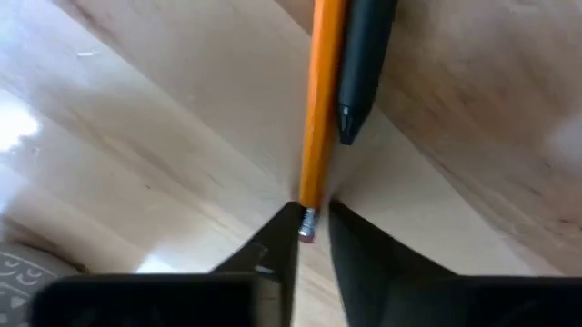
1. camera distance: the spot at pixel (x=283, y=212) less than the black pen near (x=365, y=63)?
No
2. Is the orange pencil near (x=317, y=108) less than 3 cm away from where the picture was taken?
No
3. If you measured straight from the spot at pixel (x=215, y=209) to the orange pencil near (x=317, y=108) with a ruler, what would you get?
Approx. 7 cm
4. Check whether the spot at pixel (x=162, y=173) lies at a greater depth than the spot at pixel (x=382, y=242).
Yes
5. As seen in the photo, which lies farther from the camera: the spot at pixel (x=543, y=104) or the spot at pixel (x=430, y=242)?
The spot at pixel (x=430, y=242)
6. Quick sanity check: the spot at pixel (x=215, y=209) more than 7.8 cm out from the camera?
Yes
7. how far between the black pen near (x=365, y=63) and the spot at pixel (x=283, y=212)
Approx. 5 cm
